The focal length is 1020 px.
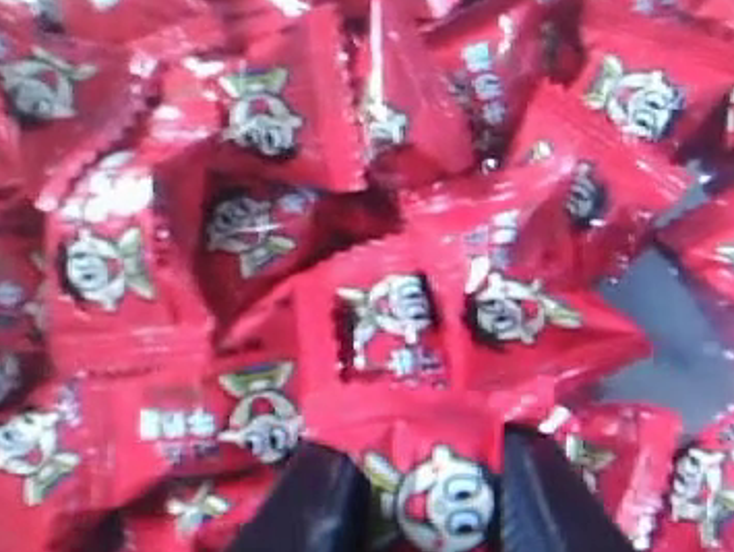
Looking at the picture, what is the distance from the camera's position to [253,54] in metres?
0.161

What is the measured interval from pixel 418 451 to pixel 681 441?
0.222ft

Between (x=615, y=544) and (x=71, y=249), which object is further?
(x=71, y=249)

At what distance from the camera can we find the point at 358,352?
150 mm

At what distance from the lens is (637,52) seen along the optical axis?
0.167m

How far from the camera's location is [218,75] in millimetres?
161

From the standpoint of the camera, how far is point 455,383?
0.489 ft

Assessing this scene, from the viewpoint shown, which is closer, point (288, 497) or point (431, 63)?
point (288, 497)

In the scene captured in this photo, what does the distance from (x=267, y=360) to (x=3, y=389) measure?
1.91 inches

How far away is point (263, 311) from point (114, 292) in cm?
2.2

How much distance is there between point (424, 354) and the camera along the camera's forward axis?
0.496ft

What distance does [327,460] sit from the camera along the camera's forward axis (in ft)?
0.350

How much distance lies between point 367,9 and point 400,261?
4.1cm

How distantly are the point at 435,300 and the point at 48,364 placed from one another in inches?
2.50

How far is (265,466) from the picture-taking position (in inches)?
5.98

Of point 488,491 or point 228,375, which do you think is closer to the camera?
point 488,491

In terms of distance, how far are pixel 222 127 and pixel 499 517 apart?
0.264 ft

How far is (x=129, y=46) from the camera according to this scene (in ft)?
0.538

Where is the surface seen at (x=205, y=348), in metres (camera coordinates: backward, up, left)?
(-0.150, -0.010, 0.023)

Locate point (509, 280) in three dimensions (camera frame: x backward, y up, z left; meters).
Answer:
(-0.150, -0.001, -0.021)

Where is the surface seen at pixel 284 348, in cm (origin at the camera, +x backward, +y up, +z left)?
(-15.0, -1.0, 1.2)
